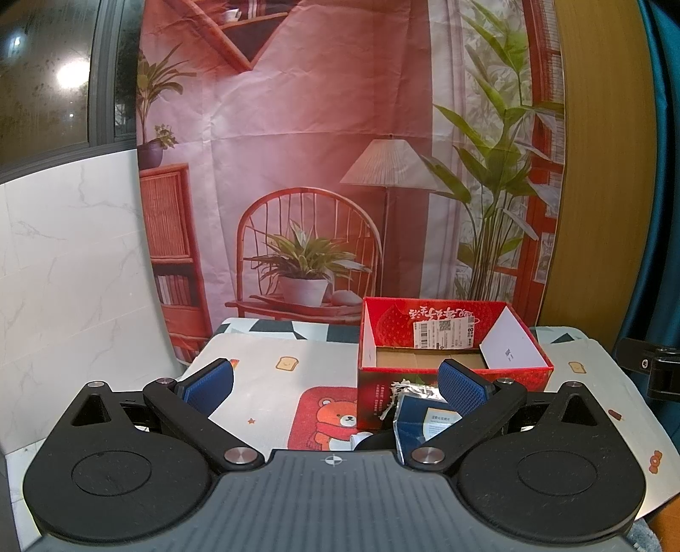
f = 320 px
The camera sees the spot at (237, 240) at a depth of 85 cm.
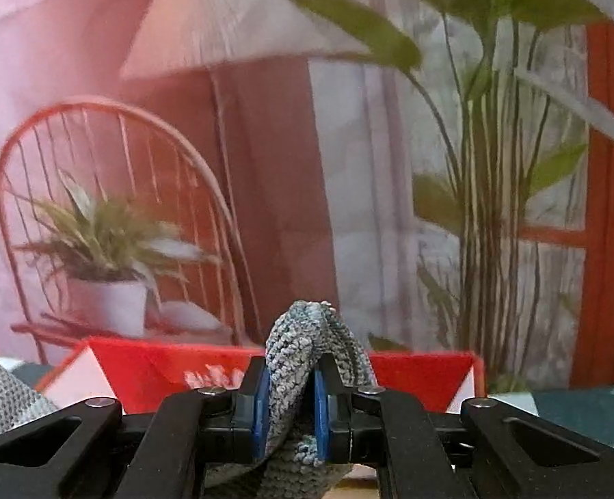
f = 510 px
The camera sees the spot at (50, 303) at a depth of 72 cm.
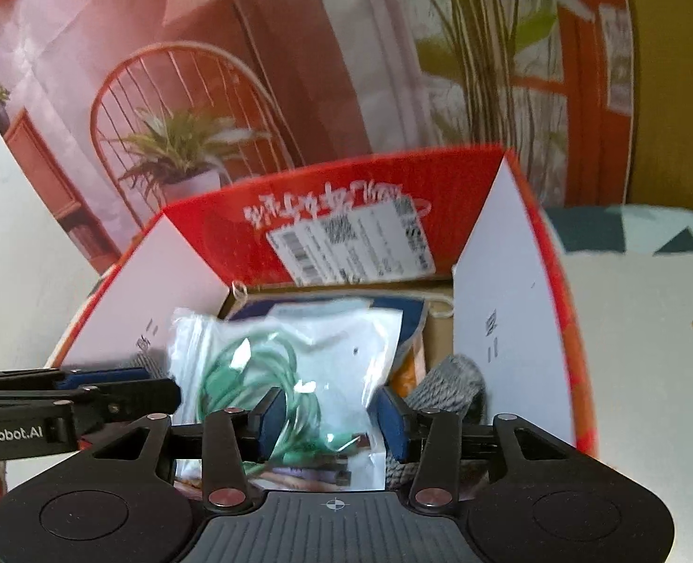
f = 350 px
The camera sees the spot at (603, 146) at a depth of 36 cm.
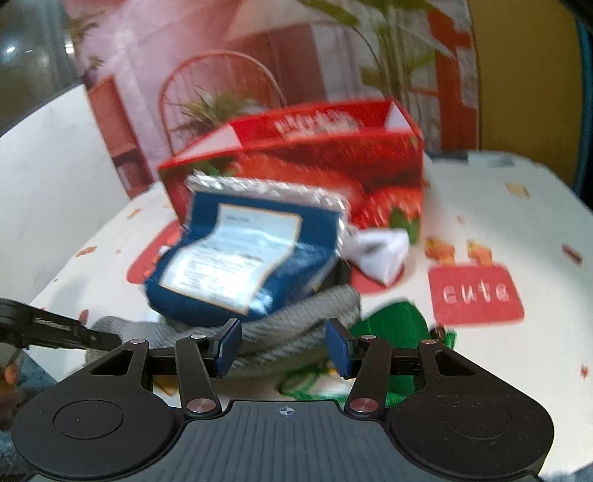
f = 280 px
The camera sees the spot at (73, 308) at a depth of 34 cm.
